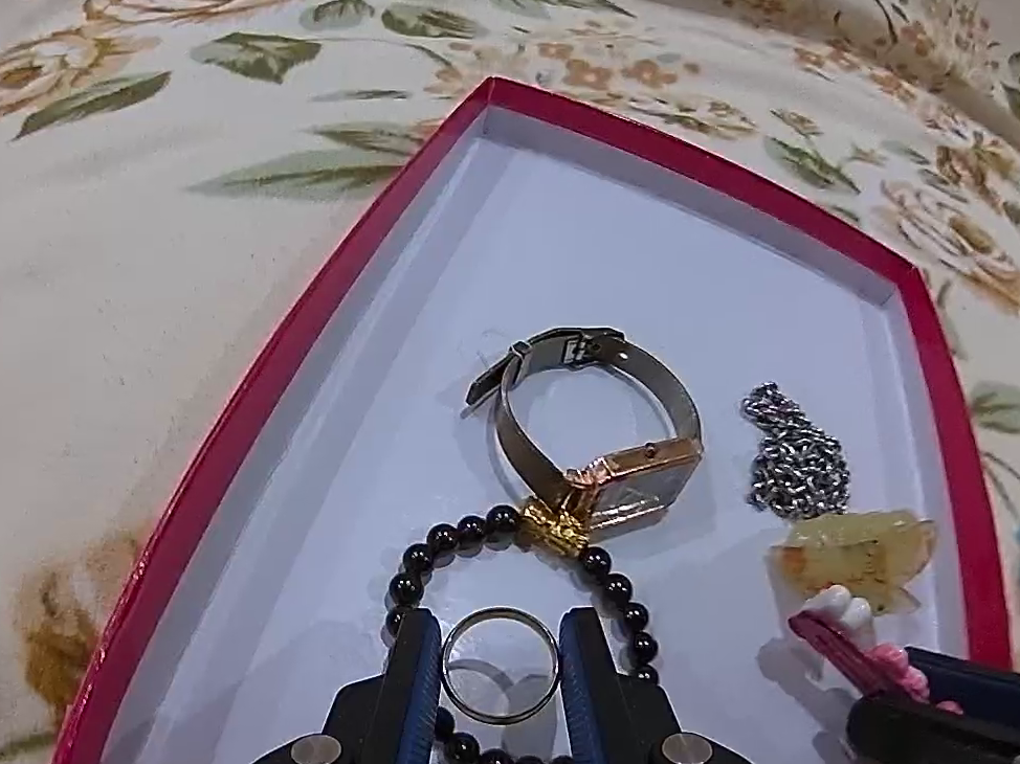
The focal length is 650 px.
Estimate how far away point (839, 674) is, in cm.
15.3
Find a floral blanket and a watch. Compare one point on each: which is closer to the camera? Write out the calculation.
Floral blanket: pixel (26, 270), depth ≈ 19.1 cm
Watch: pixel (637, 482), depth ≈ 15.5 cm
Compare the depths: 15.5 < 19.1
Answer: watch
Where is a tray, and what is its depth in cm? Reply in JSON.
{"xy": [544, 209], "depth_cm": 23.5}
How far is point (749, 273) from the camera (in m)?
0.245
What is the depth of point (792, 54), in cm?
41.8
